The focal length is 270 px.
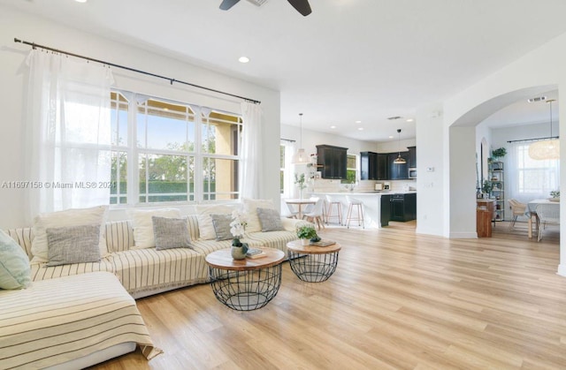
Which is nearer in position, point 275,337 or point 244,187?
point 275,337

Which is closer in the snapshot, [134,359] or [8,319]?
[8,319]

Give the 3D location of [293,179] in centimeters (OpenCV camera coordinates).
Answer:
(30, -16, 795)

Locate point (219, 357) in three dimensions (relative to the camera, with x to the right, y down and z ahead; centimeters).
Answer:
(-43, 118, 184)

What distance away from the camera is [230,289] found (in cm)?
305

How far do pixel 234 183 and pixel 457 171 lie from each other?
15.3ft

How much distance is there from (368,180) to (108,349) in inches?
403

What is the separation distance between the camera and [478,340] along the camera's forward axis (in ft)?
6.61

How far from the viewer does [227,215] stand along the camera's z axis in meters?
3.77

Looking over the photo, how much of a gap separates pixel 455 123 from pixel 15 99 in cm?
688

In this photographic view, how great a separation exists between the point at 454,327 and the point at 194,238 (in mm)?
3024

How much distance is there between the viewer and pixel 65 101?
9.76 feet

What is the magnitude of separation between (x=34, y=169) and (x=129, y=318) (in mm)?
2091

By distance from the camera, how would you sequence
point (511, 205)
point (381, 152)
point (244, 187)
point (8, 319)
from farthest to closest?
point (381, 152) → point (511, 205) → point (244, 187) → point (8, 319)

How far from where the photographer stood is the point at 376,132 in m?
9.25

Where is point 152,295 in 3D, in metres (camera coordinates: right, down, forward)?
(-1.39, 1.18, 2.87)

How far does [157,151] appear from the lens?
385 centimetres

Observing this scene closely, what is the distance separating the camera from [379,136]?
32.5 ft

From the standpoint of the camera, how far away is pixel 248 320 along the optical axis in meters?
2.33

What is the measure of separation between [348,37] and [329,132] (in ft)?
19.3

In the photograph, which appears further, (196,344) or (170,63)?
(170,63)

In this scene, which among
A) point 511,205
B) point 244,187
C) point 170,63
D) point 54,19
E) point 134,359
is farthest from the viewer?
point 511,205

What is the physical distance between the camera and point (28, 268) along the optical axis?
6.84 ft
